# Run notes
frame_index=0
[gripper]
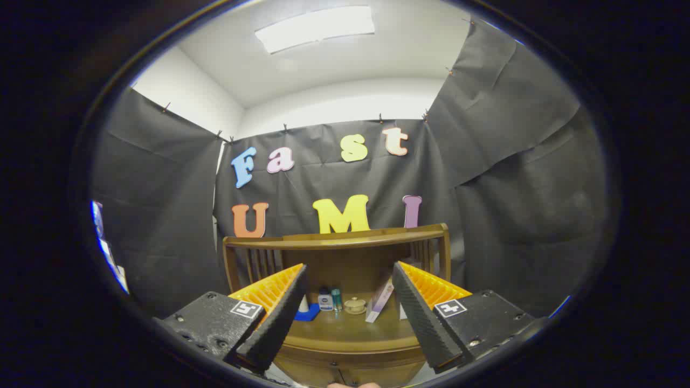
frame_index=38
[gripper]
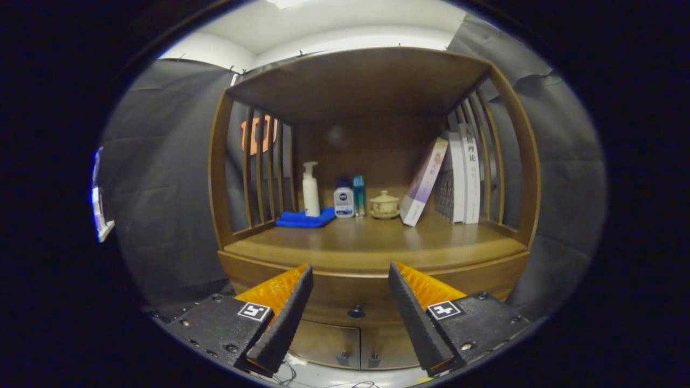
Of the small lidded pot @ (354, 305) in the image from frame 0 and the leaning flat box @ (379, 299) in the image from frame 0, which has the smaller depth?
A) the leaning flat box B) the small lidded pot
A) the leaning flat box
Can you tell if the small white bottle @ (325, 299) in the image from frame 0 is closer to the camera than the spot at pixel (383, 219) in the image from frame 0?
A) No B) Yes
B) Yes
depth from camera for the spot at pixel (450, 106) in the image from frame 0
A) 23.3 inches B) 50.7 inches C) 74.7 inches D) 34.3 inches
D) 34.3 inches
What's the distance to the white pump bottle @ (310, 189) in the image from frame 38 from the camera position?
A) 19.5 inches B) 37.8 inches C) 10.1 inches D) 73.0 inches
A) 19.5 inches
